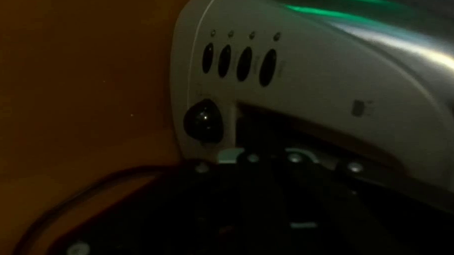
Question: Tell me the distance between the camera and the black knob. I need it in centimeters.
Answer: 20

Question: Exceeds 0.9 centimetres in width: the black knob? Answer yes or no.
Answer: yes

